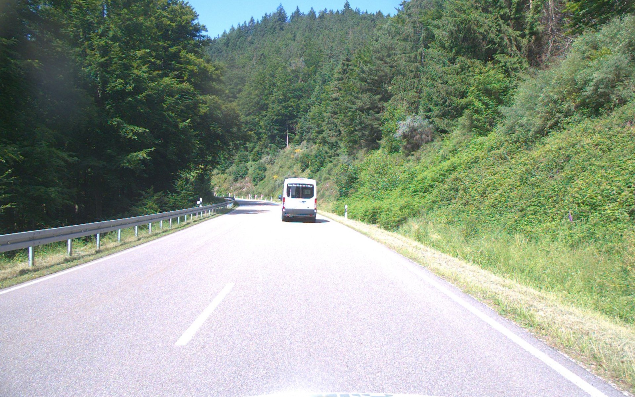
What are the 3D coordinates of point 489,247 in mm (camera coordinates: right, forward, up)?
(4701, 15035, -1409)

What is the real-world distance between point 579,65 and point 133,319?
2127cm

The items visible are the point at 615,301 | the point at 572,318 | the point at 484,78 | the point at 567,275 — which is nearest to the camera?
the point at 572,318

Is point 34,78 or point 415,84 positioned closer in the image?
point 34,78

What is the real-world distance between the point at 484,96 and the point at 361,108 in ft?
140

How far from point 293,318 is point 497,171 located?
16.7 m

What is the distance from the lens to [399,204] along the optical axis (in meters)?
29.4

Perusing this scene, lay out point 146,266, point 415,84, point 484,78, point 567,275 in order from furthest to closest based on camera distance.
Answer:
point 415,84
point 484,78
point 146,266
point 567,275

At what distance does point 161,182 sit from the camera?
219 ft

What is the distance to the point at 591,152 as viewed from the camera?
16.1m

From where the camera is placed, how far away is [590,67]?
20553mm

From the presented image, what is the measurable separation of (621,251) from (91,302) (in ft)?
29.8

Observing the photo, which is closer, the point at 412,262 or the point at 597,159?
the point at 412,262

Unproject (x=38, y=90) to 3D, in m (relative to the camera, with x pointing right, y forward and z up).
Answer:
(-15.58, 29.23, 5.45)

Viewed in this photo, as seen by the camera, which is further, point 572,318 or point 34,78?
point 34,78

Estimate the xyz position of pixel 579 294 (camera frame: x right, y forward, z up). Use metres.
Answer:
(4.55, 9.47, -1.68)

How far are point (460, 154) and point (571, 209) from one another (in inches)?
673

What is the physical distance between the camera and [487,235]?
15987mm

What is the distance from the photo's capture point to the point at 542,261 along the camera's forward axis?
40.5 ft

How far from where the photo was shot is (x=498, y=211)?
1834cm

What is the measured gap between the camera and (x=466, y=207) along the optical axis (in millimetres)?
21903

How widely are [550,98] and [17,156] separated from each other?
80.2ft

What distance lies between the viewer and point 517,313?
7.26m
